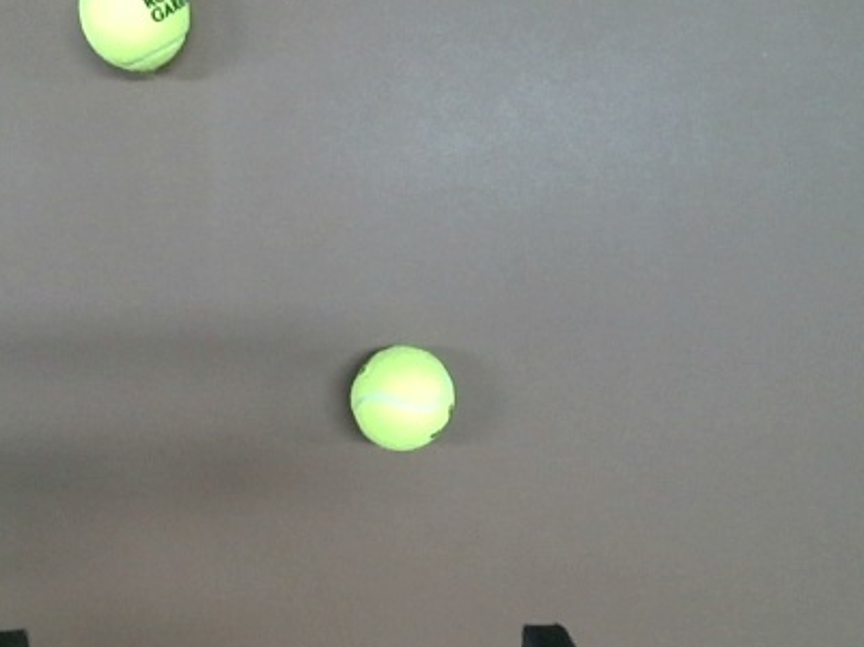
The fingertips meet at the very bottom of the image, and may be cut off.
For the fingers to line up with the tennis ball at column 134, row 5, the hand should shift 0.104 meters to the left.
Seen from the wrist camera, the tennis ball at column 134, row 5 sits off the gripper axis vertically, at 0.218 meters up.
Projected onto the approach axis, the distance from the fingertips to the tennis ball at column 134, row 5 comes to 0.361 meters.
